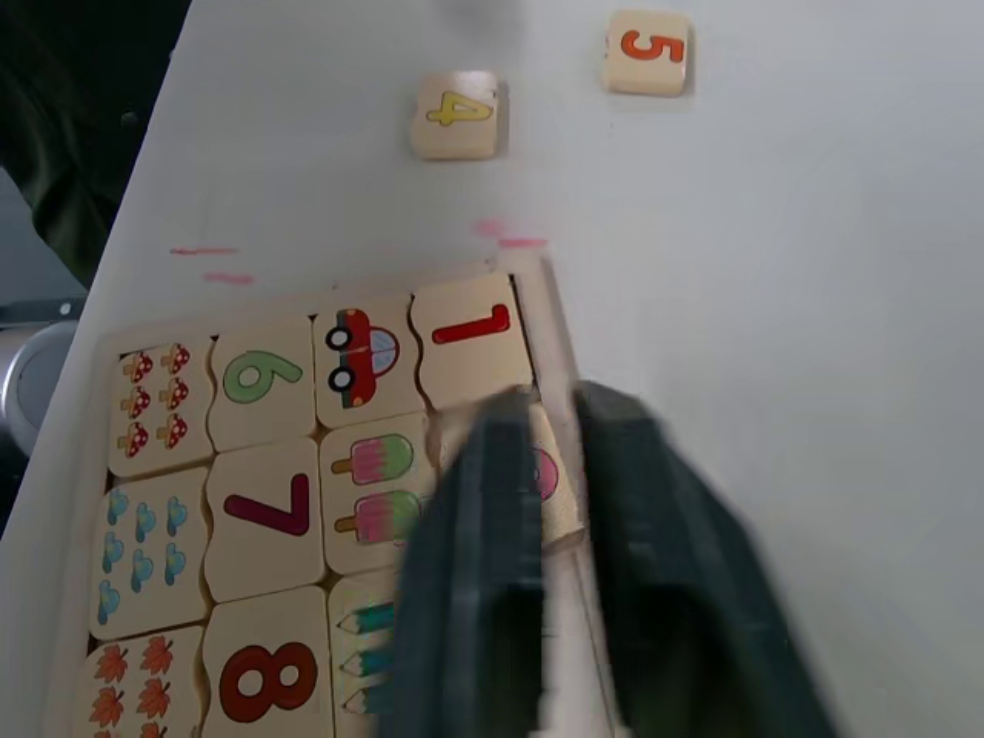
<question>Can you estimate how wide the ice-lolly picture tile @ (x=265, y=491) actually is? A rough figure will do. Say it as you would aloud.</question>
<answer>Three centimetres</answer>
